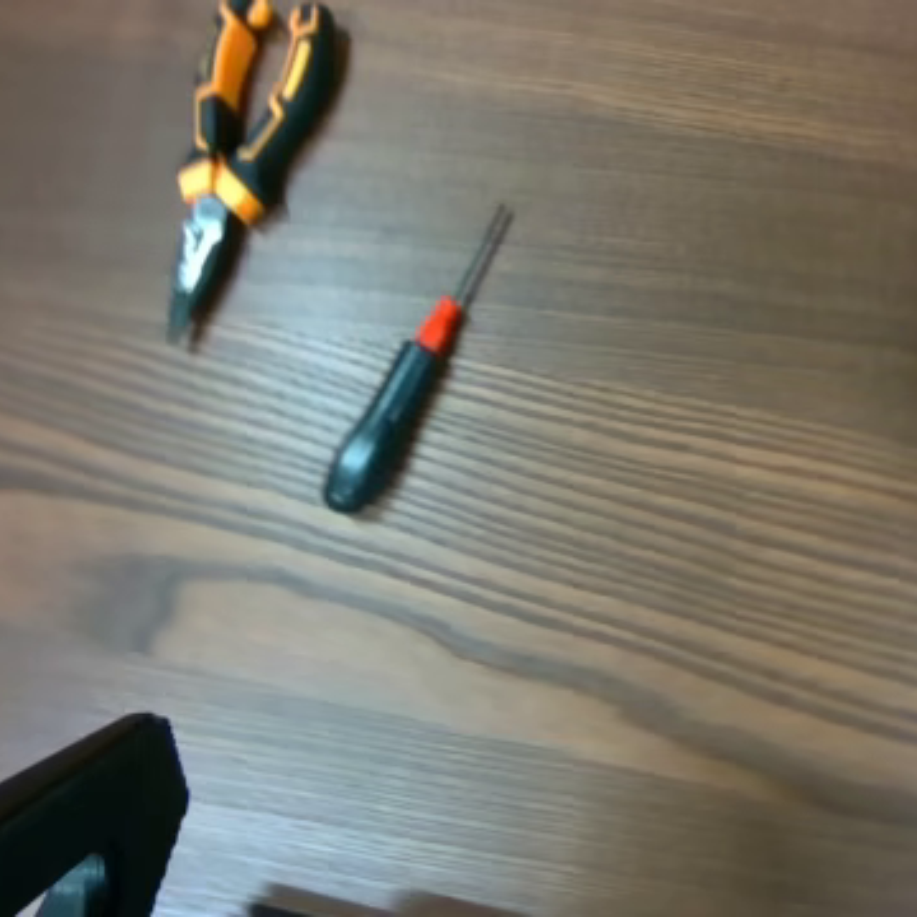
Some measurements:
To center the pliers seen at (230,177) on the tool axis, the gripper moves 0.147 m left and 0.026 m up.
The arm's lateral step to align the jaws with the screwdriver seen at (365,462) is 0.083 m left.
Projected onto the approach axis, the distance from the fingertips to the pliers seen at (230,177) comes to 0.299 m.
Along the tool axis, the screwdriver seen at (365,462) sits beyond the tool tip by 0.227 m.
